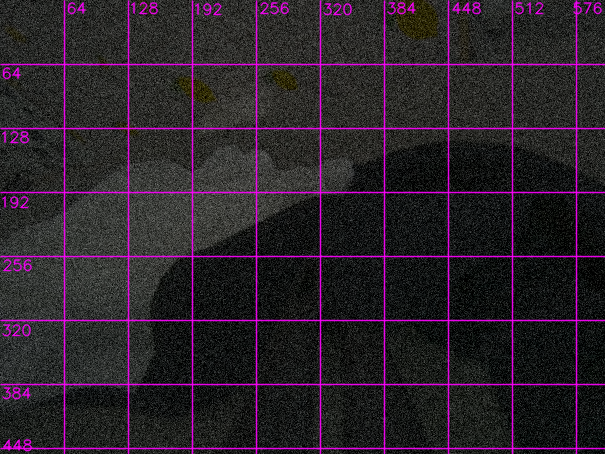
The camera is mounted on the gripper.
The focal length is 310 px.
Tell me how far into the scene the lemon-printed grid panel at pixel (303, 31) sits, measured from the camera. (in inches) 27.6 inches.
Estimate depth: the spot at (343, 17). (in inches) 26.0 inches.
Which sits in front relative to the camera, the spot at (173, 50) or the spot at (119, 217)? The spot at (119, 217).
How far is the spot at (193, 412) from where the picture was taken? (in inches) 6.4 inches.
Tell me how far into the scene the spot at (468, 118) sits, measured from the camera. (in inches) 8.0 inches.
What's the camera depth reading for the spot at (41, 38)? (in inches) 32.3 inches.
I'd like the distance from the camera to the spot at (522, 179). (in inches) 5.3 inches.
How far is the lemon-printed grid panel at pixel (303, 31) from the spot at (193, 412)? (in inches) 30.2 inches.
